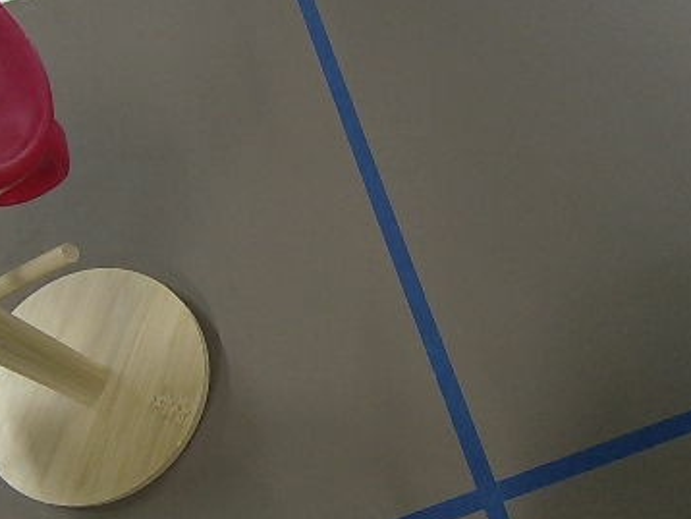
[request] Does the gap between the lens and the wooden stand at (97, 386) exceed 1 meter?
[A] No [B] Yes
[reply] [A]
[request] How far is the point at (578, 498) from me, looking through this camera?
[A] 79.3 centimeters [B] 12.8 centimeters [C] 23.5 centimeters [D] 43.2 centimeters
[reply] [D]
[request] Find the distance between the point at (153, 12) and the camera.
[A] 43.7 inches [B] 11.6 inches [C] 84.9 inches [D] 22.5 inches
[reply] [D]
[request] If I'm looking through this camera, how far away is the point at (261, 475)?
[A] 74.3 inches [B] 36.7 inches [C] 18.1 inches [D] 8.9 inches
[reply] [C]
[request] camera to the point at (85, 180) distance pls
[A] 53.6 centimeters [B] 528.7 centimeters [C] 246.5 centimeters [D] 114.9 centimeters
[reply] [A]
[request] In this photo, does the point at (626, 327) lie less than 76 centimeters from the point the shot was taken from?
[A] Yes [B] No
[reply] [A]
